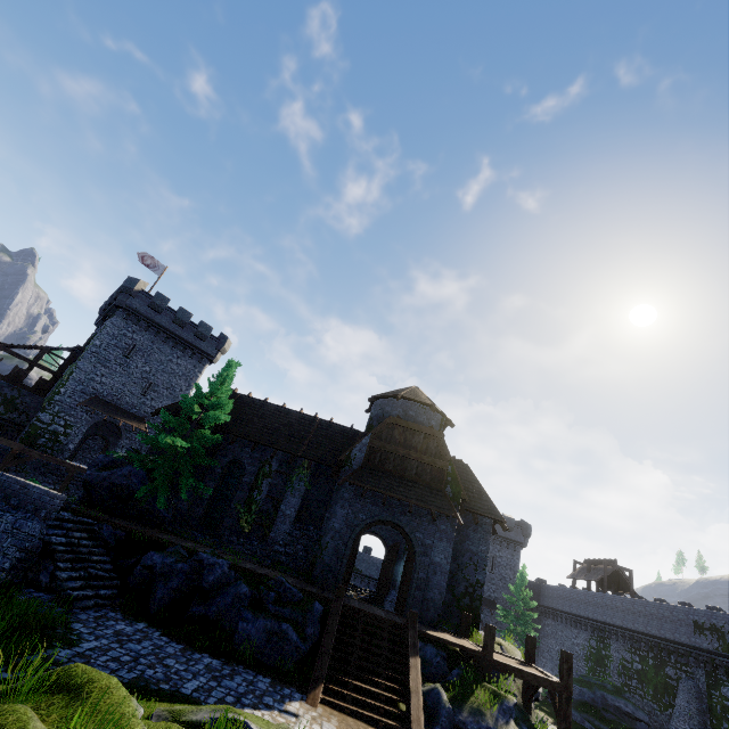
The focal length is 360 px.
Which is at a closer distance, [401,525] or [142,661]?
[142,661]

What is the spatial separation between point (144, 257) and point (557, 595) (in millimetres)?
62226

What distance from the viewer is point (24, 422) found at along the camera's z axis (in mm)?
30844

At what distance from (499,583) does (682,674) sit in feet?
71.6

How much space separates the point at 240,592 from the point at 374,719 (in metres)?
5.68

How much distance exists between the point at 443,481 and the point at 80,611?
1523 centimetres

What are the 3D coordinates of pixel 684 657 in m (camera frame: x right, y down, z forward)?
(24.69, 22.67, 28.17)

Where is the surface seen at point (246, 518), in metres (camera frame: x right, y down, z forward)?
(-6.64, 8.69, 20.53)

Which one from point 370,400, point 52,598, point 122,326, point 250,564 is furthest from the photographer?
point 122,326

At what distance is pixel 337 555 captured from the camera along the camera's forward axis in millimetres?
17453

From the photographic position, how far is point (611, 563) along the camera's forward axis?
132 ft

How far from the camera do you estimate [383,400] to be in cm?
2572

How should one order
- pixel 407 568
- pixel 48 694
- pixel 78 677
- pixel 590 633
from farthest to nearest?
pixel 590 633 → pixel 407 568 → pixel 78 677 → pixel 48 694

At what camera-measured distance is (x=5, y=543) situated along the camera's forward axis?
11211 mm

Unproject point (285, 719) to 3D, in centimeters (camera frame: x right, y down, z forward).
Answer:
(-190, 851, 874)

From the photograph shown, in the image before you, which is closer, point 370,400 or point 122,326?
point 370,400

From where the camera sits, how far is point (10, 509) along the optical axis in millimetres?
12156

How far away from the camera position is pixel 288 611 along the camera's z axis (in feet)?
41.8

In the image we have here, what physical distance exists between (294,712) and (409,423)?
43.8 ft

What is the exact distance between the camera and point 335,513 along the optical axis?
719 inches

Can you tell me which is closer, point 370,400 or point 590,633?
point 370,400

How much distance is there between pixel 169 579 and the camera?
43.1 feet

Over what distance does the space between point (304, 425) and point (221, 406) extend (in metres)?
5.81
